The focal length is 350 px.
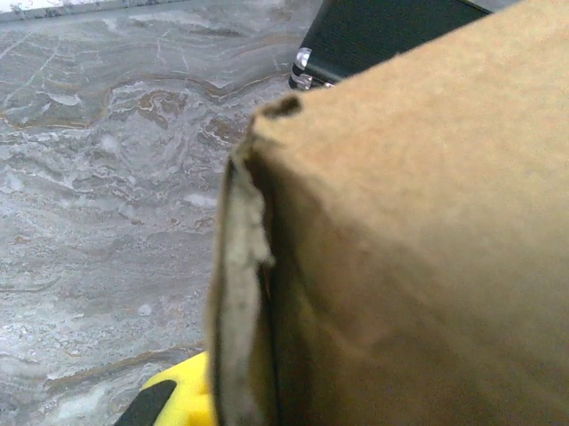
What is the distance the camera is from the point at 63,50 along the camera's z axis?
0.38 m

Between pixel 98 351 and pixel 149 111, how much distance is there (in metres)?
0.24

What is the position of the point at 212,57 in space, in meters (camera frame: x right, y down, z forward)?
(-0.091, -0.186, 0.411)

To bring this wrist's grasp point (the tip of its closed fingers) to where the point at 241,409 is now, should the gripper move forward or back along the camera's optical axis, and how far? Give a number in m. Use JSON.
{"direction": "back", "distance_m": 0.035}

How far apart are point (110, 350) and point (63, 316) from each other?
5.0 cm

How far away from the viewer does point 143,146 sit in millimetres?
358

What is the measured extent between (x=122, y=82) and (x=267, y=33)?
187 mm

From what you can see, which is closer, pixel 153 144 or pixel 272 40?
pixel 153 144

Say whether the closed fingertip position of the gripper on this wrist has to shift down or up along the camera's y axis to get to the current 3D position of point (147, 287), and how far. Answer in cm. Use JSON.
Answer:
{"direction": "down", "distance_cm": 3.2}

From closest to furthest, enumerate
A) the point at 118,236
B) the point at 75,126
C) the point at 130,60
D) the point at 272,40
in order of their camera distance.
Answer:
the point at 118,236 → the point at 75,126 → the point at 130,60 → the point at 272,40

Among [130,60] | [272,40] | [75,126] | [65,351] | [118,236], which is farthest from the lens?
[272,40]

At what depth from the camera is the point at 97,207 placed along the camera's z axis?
12.93 inches

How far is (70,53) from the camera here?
38.0 cm

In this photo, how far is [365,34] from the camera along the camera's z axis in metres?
0.38

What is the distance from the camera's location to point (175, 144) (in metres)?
0.36

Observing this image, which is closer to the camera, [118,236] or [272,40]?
[118,236]

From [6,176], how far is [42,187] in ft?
0.11

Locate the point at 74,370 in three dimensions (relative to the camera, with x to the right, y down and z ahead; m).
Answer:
(-0.175, 0.128, 0.281)

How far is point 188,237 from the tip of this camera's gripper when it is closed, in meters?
0.26

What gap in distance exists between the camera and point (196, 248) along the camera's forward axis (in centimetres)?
33.2

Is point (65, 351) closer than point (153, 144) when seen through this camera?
Yes

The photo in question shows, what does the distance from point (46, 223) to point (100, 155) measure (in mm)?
80

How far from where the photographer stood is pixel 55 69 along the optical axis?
0.37 meters

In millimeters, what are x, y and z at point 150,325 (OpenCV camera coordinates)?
(-120, 98, 302)

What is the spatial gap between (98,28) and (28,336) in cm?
33.5

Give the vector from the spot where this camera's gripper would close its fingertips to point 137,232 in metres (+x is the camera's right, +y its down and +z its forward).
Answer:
(-0.144, -0.018, 0.235)

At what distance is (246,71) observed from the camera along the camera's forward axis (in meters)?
0.41
